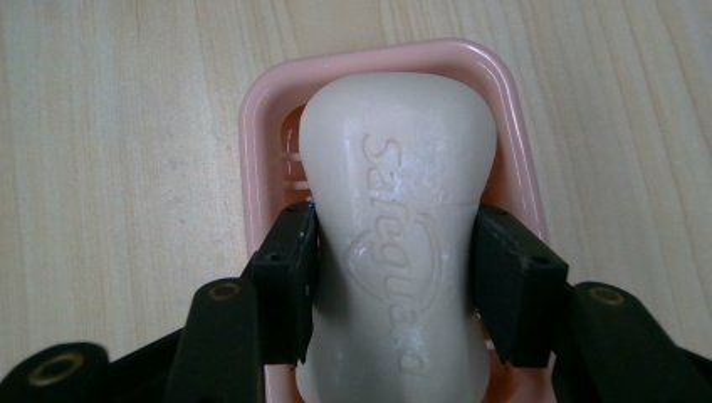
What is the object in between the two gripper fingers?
It is a white bar of soap.

How far from the camera would you say the pink soap dish @ (504, 83) is?
I'd estimate 10.9 cm.

Judge whether the white soap bar @ (395, 219) lies more than 4 cm away from the camera. Reply YES or NO.
YES

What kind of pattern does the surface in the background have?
Light wood grain

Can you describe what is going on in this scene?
A black two-fingered gripper is positioned around a white bar of soap, with one finger on each side. The soap is in a pink dish that sits on a light wood-grain surface.

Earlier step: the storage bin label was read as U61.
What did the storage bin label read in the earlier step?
The storage bin label read U61.

